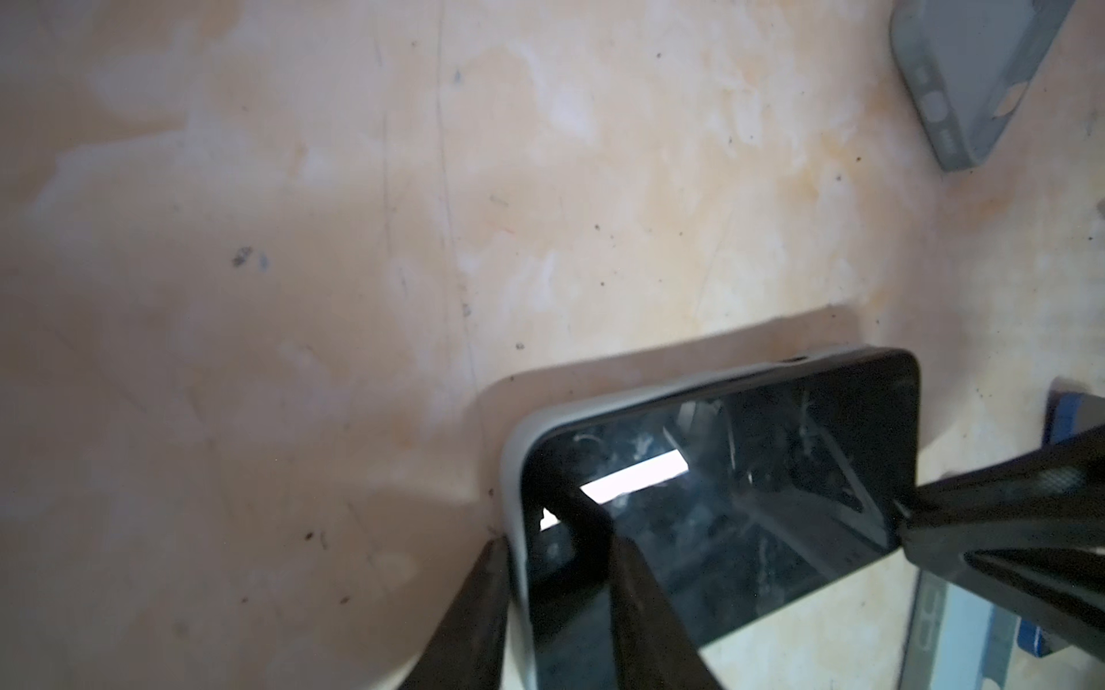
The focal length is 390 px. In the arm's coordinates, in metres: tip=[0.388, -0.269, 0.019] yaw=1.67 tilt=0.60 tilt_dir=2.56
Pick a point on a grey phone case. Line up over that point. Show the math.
Grey phone case: at (513, 472)
Where the gripper would land: (557, 565)
Offset right in the picture: about -0.012 m
Offset up in the picture: about 0.023 m
Picture right, in the arm's axes = (cos(yaw), sin(yaw)) = (cos(1.67), sin(1.67)) = (-0.099, 0.995)
Picture up, in the arm's axes = (-sin(yaw), cos(yaw)) = (-0.995, -0.099)
Move = offset right * picture right + offset up * picture up = -0.012 * (-0.099, 0.995) + 0.023 * (-0.995, -0.099) = (-0.022, -0.014) m
New position = tip + move = (0.388, -0.269) + (-0.022, -0.014) = (0.366, -0.283) m
Length of the move = sqrt((-0.022)^2 + (-0.014)^2) = 0.026 m
Lined up already (within 0.02 m)? 0.026 >= 0.02, so no
